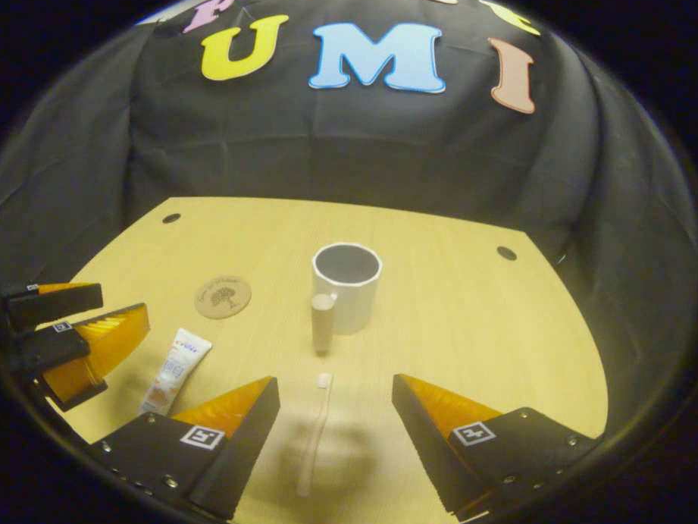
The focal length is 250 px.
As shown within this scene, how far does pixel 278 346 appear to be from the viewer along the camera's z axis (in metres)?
0.281

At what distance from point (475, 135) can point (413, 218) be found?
32.3cm

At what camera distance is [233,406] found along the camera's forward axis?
9.2cm

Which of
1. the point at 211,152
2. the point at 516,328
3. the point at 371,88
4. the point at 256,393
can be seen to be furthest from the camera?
the point at 211,152

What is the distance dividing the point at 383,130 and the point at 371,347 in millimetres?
576

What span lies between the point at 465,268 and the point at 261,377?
39.7cm

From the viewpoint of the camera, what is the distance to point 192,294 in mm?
333

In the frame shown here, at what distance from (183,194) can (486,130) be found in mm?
1023

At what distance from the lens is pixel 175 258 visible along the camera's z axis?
400 millimetres

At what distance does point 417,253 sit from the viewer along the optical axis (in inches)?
18.00

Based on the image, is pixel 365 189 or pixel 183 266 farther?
pixel 365 189

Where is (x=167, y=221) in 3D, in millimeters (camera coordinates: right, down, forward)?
(-500, -134, 526)

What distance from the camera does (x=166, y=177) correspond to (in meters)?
0.658

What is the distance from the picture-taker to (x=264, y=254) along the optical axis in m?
0.434

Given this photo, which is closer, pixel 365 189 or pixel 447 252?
pixel 447 252

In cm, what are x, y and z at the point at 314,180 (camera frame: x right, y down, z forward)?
(-9.7, -27.2, 66.7)

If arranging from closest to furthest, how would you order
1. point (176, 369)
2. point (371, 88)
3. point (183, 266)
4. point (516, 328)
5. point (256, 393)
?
point (256, 393) < point (176, 369) < point (516, 328) < point (183, 266) < point (371, 88)

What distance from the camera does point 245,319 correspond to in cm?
31.0

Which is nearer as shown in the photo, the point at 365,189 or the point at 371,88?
the point at 371,88

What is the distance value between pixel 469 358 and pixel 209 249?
0.505m

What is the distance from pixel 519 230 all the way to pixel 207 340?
847 millimetres

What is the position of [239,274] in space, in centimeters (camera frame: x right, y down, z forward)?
(-18.6, 2.4, 38.3)

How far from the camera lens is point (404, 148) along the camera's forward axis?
1.856ft
